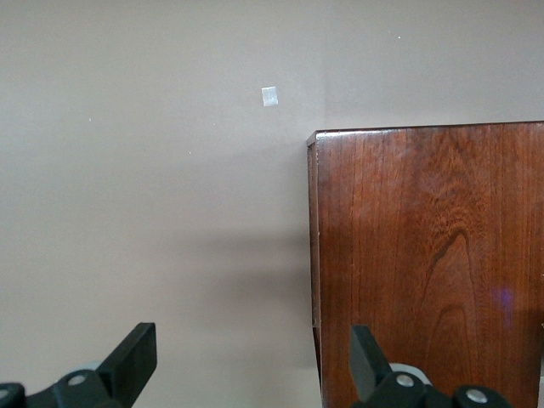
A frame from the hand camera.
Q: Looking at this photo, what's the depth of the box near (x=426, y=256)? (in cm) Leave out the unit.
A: 36.5
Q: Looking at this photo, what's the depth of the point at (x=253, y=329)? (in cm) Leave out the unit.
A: 60.5
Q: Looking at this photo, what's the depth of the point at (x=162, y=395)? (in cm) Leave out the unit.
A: 63.2
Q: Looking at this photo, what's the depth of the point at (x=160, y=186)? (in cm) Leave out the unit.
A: 57.3
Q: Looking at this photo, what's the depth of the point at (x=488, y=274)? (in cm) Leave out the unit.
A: 36.6
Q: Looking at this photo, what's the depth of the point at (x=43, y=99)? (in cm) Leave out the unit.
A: 55.8
